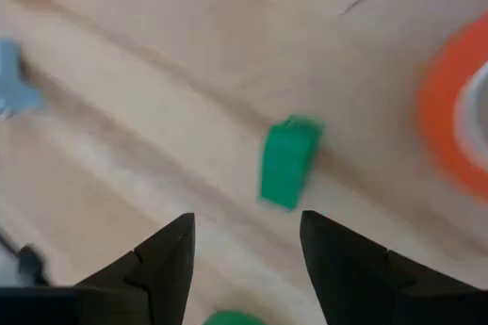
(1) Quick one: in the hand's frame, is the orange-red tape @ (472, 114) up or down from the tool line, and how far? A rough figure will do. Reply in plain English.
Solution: Offset is 40mm up.
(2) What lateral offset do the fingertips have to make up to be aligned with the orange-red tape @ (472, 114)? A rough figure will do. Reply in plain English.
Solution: 65mm right to line up with the orange-red tape @ (472, 114).
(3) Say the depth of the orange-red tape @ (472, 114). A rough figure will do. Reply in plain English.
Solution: About 90mm.
